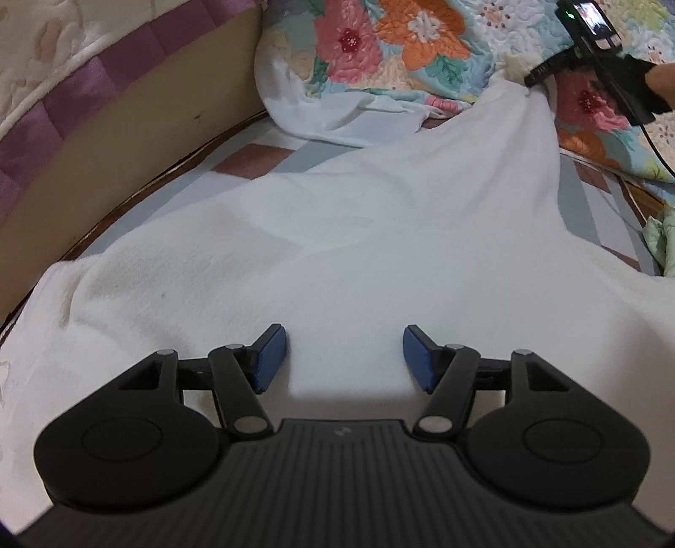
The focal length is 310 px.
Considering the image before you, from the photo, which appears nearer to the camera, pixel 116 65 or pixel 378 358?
pixel 378 358

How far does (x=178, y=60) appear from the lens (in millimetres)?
245

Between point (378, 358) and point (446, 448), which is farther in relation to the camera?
point (378, 358)

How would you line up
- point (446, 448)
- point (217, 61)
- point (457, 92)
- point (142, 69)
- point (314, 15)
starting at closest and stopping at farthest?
point (446, 448) < point (142, 69) < point (217, 61) < point (314, 15) < point (457, 92)

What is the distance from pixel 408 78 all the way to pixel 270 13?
263 millimetres

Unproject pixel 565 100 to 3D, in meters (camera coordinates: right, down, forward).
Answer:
(0.368, -0.263, 0.373)

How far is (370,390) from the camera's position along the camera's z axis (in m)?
0.135

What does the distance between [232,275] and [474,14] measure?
1.791ft

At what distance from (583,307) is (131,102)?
0.398 meters

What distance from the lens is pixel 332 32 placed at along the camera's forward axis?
39.4cm

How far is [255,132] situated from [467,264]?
0.996ft

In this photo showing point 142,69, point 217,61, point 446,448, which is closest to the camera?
point 446,448

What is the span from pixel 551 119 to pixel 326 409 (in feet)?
1.538

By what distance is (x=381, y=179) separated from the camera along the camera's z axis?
25.2cm

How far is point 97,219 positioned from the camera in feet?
0.788

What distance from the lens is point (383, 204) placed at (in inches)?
8.98

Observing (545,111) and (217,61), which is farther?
(545,111)

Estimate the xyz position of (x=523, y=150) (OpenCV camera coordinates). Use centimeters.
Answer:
(19.2, -11.6, 28.1)

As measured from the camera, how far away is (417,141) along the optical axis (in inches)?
12.58

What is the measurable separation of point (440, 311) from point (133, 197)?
305 mm

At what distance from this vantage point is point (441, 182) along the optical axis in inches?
9.75

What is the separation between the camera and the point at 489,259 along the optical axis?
0.186 m

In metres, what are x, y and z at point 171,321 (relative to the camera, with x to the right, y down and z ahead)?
(-0.094, 0.034, 0.154)
